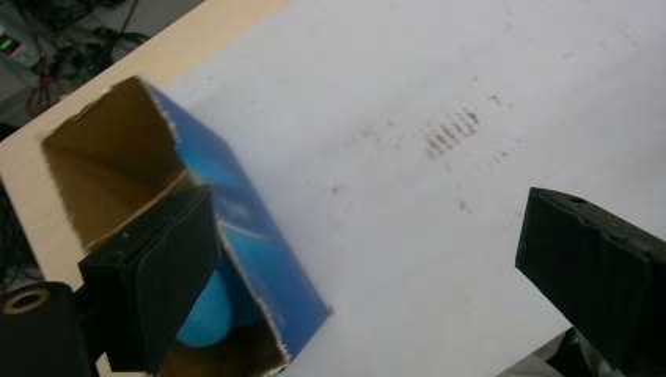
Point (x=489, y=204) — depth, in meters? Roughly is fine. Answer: 0.38 m, roughly.
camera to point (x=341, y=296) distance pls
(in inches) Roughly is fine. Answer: About 15 in from the camera.
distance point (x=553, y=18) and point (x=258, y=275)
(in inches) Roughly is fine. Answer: approx 17 in
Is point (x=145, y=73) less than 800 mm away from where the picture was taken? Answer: yep
